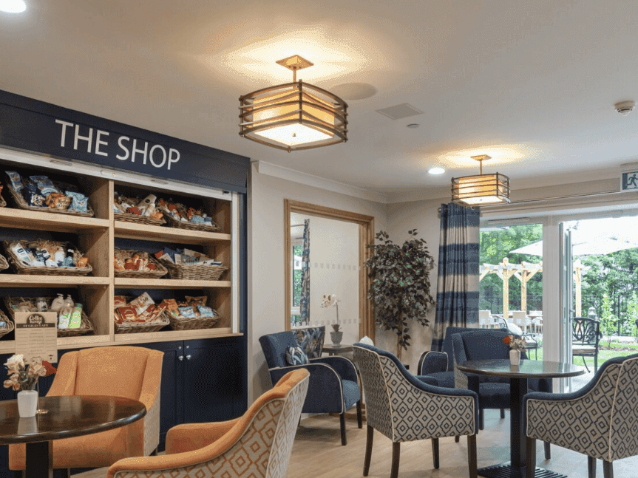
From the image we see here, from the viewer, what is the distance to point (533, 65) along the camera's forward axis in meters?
3.36

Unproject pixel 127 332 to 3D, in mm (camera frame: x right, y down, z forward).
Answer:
(-1459, 725, 4589)

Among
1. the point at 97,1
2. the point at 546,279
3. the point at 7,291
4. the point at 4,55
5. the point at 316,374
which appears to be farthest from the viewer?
the point at 546,279

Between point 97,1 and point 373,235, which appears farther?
point 373,235

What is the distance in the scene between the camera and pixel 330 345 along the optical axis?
20.6 feet

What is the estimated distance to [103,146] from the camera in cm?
436

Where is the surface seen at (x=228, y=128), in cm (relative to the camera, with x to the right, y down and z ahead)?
(-68, -80, 463)

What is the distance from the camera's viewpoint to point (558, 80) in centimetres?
359

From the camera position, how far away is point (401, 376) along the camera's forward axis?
11.9 ft

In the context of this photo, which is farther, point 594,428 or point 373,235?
point 373,235

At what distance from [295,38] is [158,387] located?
6.26 feet

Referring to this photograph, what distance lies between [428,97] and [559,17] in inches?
45.2

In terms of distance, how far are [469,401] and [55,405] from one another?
2348 mm

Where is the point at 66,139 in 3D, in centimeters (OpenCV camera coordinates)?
(-168, -64, 413)

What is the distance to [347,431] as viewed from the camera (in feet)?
17.9

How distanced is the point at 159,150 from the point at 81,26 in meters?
1.93

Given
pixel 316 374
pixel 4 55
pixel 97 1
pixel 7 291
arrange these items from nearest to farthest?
pixel 97 1, pixel 4 55, pixel 7 291, pixel 316 374

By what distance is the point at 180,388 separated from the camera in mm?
4813

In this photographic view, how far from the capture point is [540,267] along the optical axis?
22.1ft

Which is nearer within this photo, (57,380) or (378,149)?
(57,380)

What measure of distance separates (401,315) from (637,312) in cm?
284

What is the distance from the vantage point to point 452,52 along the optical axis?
125 inches

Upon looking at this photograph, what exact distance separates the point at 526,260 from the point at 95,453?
5.27 meters
